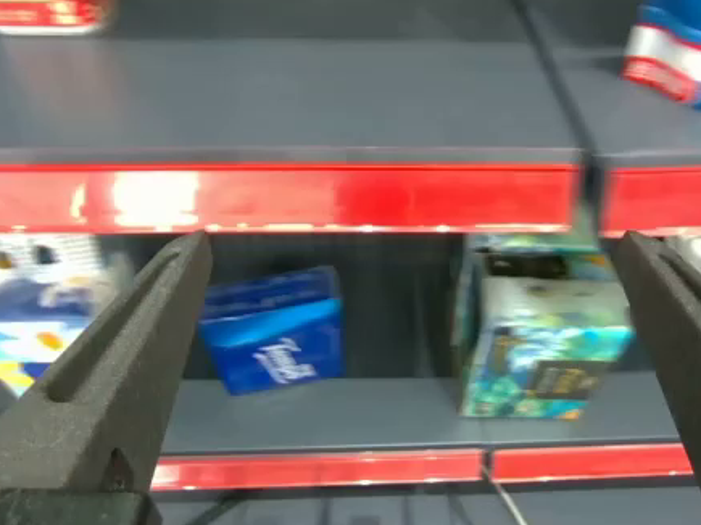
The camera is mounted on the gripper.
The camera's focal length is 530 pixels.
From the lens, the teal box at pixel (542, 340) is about 49.0 centimeters away.
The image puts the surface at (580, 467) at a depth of 61.0 centimeters.
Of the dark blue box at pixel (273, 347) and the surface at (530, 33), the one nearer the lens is the surface at (530, 33).
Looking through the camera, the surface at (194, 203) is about 30.2 centimeters away.
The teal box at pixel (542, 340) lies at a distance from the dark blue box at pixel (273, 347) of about 28.2 centimeters.
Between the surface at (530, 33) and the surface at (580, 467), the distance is 48.5 centimeters.
